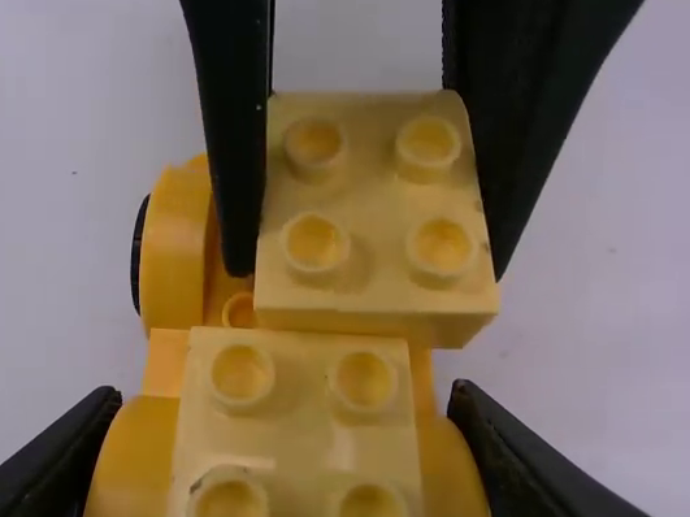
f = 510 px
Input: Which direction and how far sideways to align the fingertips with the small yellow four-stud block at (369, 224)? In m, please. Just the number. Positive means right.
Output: 0.012
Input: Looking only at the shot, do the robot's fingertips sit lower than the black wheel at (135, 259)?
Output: yes
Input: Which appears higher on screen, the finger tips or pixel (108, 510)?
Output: the finger tips
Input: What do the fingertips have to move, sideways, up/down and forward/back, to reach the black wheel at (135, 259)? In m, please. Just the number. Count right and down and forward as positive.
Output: (-0.026, -0.029, 0.008)
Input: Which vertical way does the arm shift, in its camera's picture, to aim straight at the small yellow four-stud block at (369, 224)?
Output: up
